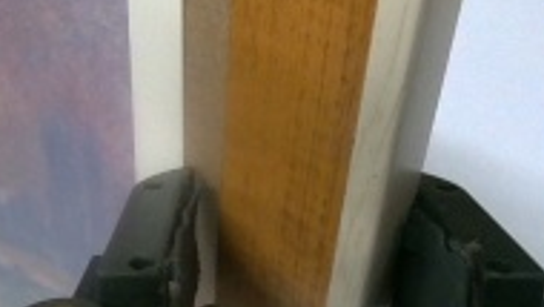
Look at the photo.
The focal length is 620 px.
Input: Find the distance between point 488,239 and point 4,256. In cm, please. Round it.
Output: 13
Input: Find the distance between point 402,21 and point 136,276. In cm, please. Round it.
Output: 4
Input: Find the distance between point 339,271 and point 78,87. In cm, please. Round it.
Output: 6
